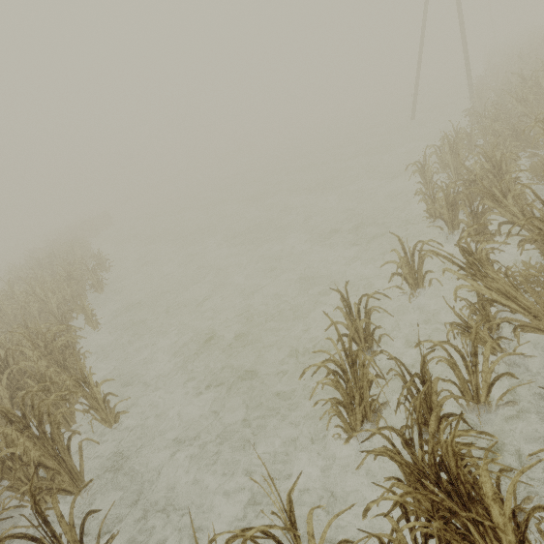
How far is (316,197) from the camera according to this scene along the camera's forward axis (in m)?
15.8

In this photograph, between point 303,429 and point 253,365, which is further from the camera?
point 253,365

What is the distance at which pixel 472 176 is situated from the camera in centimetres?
677

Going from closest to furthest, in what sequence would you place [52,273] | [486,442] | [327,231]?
[486,442], [327,231], [52,273]

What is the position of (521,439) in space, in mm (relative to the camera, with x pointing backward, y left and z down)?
(-3559, -2764, 1855)

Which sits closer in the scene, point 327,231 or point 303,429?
point 303,429

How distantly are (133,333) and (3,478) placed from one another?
4950 mm

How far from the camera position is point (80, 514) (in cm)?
450

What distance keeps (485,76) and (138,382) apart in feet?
89.2

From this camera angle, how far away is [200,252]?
1503 cm

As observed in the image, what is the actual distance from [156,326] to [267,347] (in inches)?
163

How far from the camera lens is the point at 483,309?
4263mm

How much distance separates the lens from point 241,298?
9178 mm

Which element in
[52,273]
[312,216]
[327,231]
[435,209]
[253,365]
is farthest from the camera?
[52,273]

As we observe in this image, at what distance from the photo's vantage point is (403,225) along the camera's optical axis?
9415 mm

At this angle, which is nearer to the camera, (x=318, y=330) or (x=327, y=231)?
(x=318, y=330)

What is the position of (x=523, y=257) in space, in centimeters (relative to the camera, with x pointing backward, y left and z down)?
(-604, -484, -28)

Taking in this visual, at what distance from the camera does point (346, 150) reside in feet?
79.4

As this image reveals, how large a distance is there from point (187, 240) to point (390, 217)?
11955 millimetres

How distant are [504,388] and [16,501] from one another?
24.3ft

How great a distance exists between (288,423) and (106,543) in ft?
8.36
